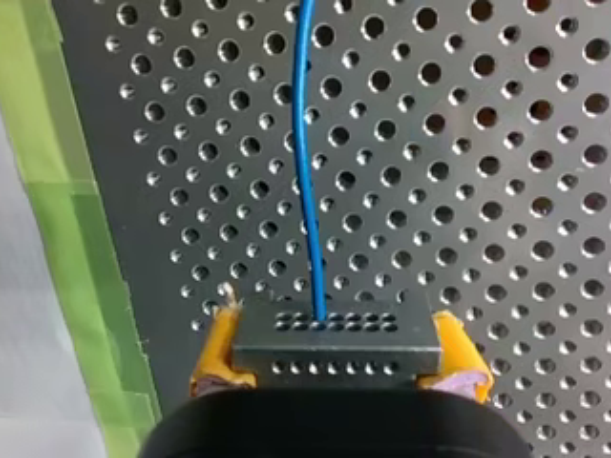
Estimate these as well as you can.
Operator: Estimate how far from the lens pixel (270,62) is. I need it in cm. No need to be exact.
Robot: approximately 24 cm
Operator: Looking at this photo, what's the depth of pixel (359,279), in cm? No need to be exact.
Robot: approximately 27 cm
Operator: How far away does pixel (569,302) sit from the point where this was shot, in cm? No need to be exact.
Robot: approximately 25 cm
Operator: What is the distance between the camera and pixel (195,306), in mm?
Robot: approximately 297 mm
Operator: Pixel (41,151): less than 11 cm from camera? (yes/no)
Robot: no
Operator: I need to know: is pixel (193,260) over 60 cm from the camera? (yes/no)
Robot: no
